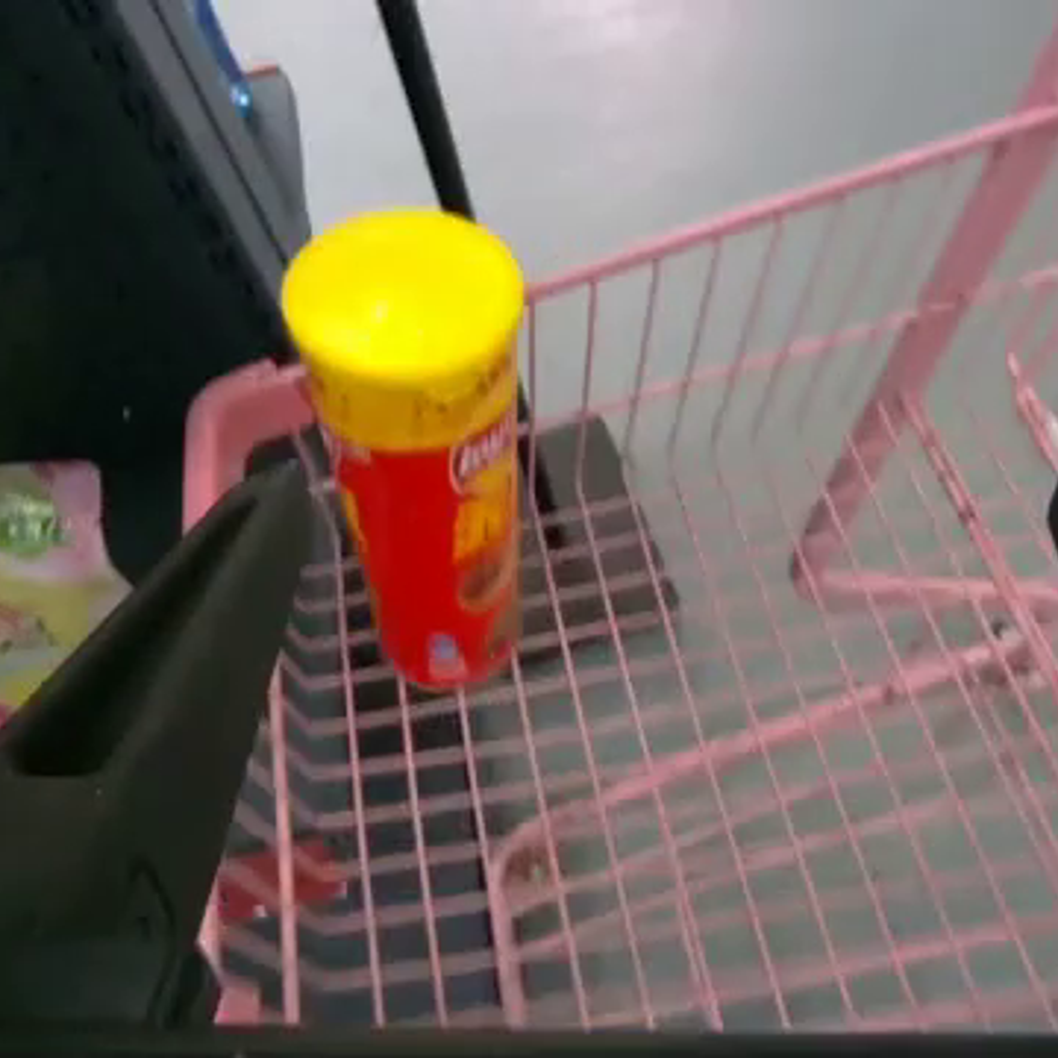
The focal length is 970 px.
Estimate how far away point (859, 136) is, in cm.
155.5
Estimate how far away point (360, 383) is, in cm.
26.3
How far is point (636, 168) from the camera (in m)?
1.51
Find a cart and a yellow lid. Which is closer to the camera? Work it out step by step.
Cart: at (777, 897), depth ≈ 91.8 cm
Yellow lid: at (407, 289), depth ≈ 27.3 cm
Depths: 27.3 < 91.8
Closer to the camera: yellow lid
